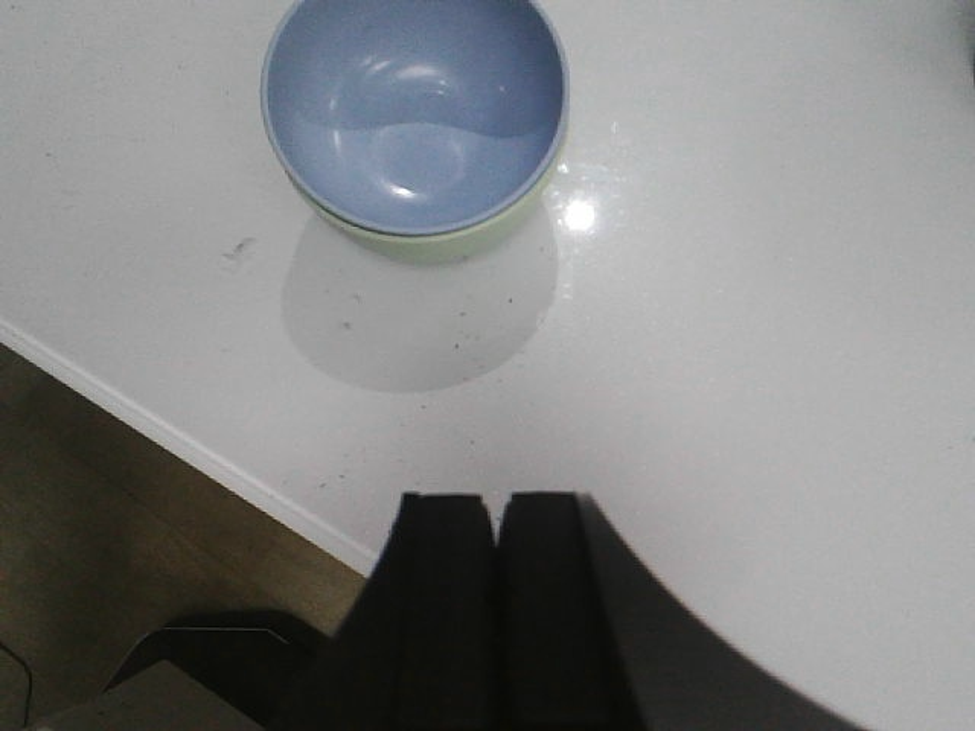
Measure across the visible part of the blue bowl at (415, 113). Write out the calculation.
Physical span ≈ 13.1 cm
Edges: (265, 118), (564, 118)
Apparent span = 564 − 265 = 299 px
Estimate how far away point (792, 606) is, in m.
0.311
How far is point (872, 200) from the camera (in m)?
0.384
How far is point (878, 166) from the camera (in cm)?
39.1
